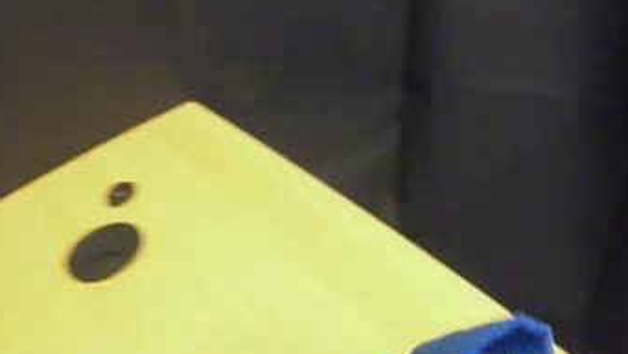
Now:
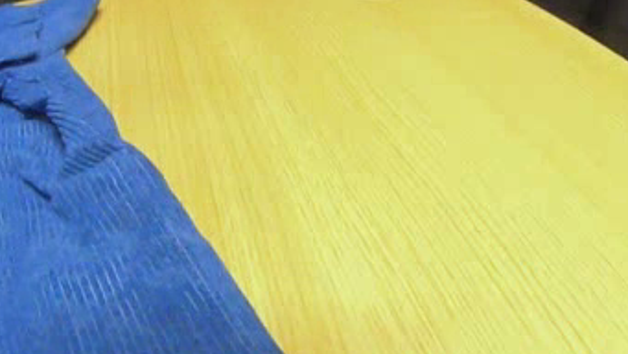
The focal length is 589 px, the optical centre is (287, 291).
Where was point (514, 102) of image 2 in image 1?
out of view
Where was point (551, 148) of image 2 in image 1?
out of view
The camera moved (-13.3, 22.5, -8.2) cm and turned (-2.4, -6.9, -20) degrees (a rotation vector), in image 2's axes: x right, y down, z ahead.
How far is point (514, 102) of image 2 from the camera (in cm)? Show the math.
Match in image 1: out of view, so can't triangulate
Depth ≈ 31.7 cm
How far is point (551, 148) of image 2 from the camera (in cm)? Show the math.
Match in image 1: out of view, so can't triangulate
Depth ≈ 28.4 cm
